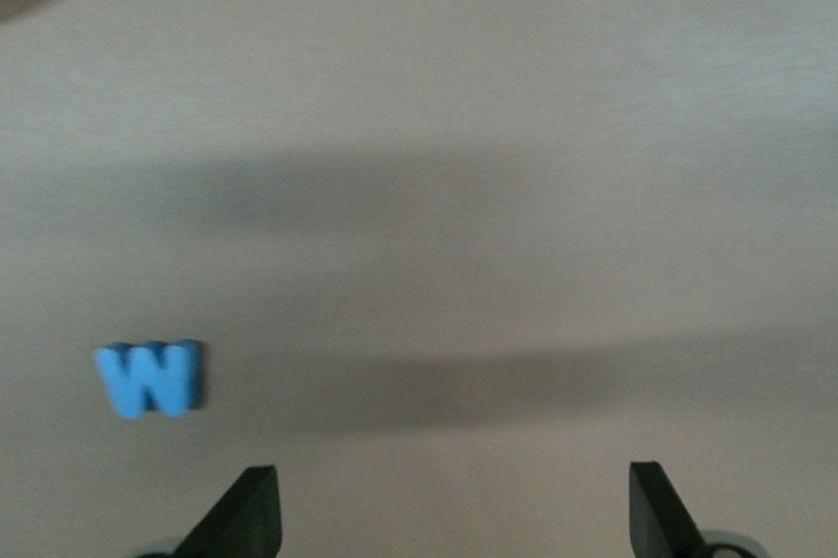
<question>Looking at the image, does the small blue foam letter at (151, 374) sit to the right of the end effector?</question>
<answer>No</answer>
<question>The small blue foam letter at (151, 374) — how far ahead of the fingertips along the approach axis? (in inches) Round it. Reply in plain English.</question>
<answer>Counting only the direction the gripper points, the small blue foam letter at (151, 374) is ahead of the jaw tips by 3 inches.</answer>
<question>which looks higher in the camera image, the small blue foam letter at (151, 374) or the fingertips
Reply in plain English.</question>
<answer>The small blue foam letter at (151, 374) is higher in the camera image.</answer>
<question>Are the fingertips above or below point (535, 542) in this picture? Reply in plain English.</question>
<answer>In the picture, the fingertips are above point (535, 542).</answer>
